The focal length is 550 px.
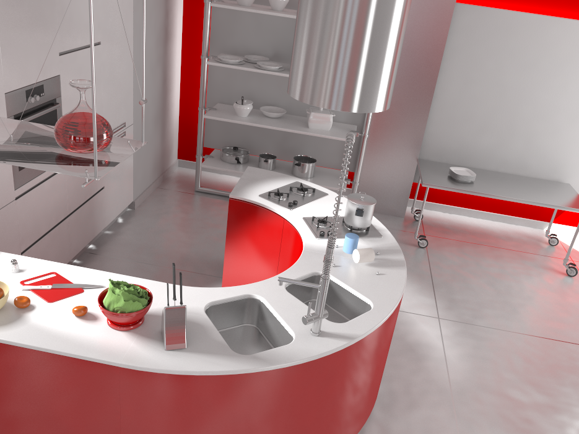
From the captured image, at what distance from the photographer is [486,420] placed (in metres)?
3.37

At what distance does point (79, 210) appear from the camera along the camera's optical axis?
13.9 ft

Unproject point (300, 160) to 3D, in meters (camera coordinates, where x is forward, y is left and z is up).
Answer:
(5.70, -0.11, 0.59)

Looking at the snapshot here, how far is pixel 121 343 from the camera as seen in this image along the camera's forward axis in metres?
2.28

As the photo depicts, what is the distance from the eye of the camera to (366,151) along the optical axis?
5740 mm

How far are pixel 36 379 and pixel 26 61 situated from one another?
1924 millimetres

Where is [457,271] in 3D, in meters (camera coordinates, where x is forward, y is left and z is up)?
(5.05, -1.54, -0.50)

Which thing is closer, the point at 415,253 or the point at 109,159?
the point at 109,159

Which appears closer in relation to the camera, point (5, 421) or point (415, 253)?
point (5, 421)

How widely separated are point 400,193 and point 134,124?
2.81 m

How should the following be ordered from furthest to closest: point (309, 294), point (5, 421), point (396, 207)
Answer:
1. point (396, 207)
2. point (309, 294)
3. point (5, 421)

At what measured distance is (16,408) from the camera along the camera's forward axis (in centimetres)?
237

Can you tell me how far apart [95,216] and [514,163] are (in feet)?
13.4

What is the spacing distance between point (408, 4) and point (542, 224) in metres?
4.00

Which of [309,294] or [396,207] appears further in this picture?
[396,207]

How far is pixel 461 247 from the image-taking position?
5497mm

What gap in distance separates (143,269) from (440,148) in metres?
3.22

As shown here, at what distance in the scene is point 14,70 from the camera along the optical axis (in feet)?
10.3

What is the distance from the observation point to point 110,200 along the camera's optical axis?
4786 millimetres

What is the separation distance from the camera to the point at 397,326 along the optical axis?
13.6 ft

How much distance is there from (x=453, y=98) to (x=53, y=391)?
4.53 m

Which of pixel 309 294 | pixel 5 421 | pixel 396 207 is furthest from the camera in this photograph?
pixel 396 207

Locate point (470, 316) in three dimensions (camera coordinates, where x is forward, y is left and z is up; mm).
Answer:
(4396, -1455, -800)
